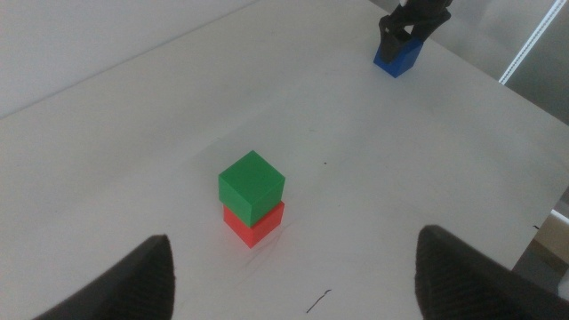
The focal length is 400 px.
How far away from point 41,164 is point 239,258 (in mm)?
307

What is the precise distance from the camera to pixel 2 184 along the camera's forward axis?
52.5 centimetres

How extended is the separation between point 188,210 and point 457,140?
0.414 metres

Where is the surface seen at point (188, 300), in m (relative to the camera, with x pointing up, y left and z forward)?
(-0.154, 0.113, 0.451)

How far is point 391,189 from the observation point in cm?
56.1

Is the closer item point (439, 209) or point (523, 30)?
point (439, 209)

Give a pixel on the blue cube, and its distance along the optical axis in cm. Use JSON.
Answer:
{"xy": [397, 54], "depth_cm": 64.8}

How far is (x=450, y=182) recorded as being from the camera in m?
0.574

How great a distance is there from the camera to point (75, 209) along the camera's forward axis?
511 millimetres

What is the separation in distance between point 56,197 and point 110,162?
0.080 metres

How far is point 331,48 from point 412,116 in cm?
20.7

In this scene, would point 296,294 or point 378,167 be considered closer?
point 296,294

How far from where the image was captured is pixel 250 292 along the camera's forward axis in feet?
1.511

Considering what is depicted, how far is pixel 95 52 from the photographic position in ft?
1.917

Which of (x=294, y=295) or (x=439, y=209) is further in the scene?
(x=439, y=209)

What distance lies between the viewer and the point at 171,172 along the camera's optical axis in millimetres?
557

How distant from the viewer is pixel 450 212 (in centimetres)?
54.4

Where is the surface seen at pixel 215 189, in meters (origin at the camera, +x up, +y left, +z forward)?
(-0.038, 0.099, 0.545)
